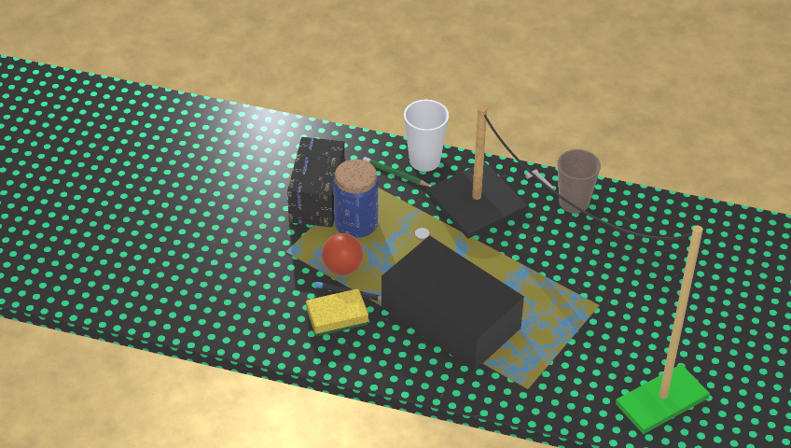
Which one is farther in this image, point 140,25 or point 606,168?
point 140,25

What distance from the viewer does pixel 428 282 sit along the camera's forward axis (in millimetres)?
2550

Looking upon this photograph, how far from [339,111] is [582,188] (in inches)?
49.42

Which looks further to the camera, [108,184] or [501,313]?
[108,184]

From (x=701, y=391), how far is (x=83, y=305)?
96.1cm

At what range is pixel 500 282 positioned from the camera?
100.44 inches

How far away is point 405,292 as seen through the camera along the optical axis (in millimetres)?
2540

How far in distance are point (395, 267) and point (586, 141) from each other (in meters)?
1.337

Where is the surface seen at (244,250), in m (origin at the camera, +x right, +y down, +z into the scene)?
(-0.243, 0.043, 2.697)

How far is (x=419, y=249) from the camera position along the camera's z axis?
259.6cm

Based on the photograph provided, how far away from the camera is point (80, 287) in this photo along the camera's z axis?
2640 millimetres

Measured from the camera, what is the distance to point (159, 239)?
2712 millimetres

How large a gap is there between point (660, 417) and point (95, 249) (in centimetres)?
93.8

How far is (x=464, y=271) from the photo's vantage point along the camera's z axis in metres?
2.566

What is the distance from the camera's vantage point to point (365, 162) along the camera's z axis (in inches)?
104.99

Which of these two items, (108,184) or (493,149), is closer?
(108,184)

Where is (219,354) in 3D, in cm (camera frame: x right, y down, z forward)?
(-26.8, 19.9, 255.1)
